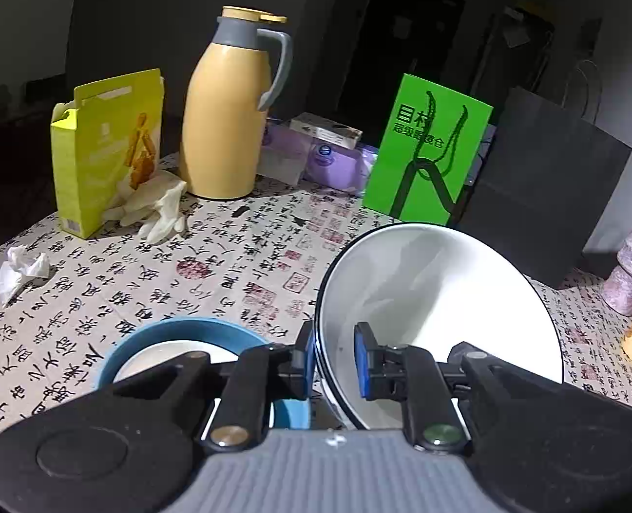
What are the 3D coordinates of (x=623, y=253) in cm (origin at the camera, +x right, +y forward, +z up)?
(70.6, 61.7, -0.2)

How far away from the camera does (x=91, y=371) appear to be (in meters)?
0.285

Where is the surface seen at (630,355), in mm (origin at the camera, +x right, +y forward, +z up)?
(601, 485, -202)

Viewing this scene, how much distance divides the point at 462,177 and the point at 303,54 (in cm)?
269.8

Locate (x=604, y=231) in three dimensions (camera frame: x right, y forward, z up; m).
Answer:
(1.276, 1.238, 0.097)

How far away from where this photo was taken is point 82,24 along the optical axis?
1.859 metres

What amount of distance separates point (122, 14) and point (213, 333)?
3009 mm

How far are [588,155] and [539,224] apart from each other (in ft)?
0.560

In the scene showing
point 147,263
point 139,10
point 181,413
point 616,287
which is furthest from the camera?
point 139,10

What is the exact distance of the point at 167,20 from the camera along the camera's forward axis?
2.401 meters

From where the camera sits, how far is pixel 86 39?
1.971m

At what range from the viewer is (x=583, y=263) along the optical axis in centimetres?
135.5

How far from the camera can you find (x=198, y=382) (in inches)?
3.39

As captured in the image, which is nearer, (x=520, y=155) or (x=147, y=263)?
(x=147, y=263)

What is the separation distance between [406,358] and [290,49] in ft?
1.669

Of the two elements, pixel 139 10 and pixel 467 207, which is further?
pixel 139 10

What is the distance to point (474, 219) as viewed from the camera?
669 mm

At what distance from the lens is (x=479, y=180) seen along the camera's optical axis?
25.10 inches

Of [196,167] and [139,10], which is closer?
[196,167]

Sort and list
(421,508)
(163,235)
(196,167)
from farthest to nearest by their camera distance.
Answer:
(196,167) → (163,235) → (421,508)

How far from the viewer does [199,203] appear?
58.3cm

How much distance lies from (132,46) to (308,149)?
8.600ft

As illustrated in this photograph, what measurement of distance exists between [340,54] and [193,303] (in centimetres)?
380.5
